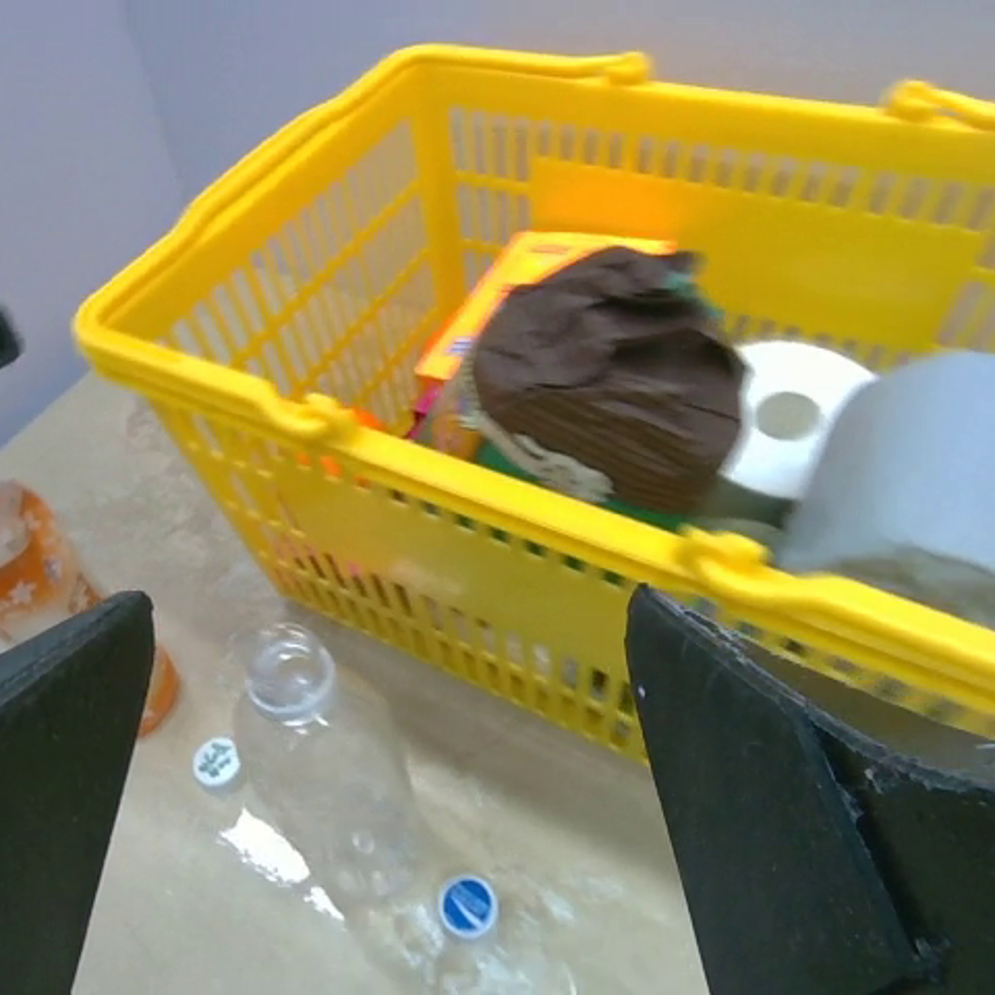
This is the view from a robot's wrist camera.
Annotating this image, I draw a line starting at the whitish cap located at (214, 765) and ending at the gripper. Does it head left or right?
Right.
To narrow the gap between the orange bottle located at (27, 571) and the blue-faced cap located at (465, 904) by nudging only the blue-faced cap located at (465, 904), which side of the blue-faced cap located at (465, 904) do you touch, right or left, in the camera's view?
Right.
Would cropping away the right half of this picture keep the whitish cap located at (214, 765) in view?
Yes.
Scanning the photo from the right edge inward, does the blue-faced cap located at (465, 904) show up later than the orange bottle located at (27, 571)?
No.
